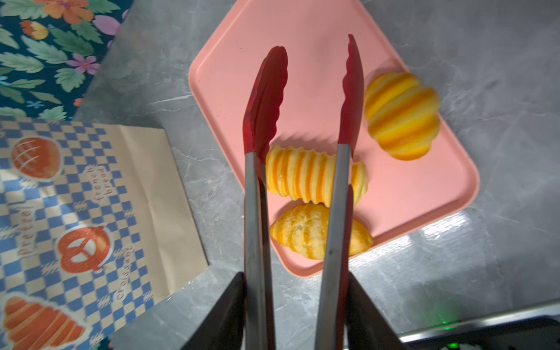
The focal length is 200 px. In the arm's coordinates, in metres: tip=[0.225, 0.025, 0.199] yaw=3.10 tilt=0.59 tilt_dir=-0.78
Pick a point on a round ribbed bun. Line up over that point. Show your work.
Round ribbed bun: pixel (401, 116)
Spot straight below the gripper: (353, 198)
Error right in the image ~ 0.049 m
Error up in the image ~ 0.089 m
Image right, in the arm's axes = (cos(yaw), sin(yaw)) = (cos(3.10), sin(3.10)) = (-0.999, 0.042)
Image up, in the arm's axes = (-sin(yaw), cos(yaw)) = (-0.042, -0.999)
Move = error right * image right + error up * image up = 0.049 * (-0.999, 0.042) + 0.089 * (-0.042, -0.999) = (-0.053, -0.087) m
New position = tip + move = (0.225, 0.025) + (-0.053, -0.087) = (0.172, -0.062) m
Distance to move = sqrt((-0.053)**2 + (-0.087)**2) = 0.102 m
Already lined up (within 0.02 m)? 0.102 >= 0.02, so no
